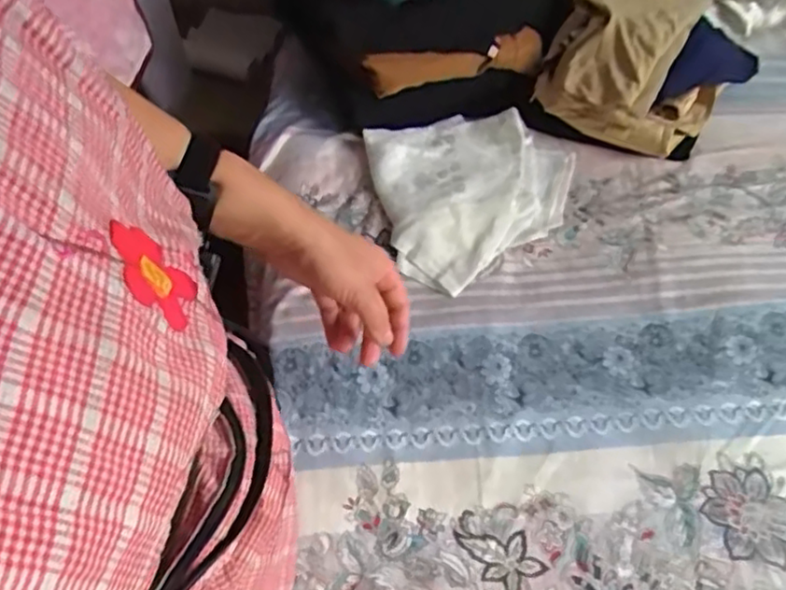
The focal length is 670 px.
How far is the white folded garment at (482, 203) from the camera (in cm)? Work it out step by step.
Edges: (367, 162), (575, 162)
Actual span ≈ 28.0 cm
Span in pixels = 575 - 367 = 208 px
Depth = focal length × actual span / span in pixels = 670 × 28.0 / 208 = 90.2 cm
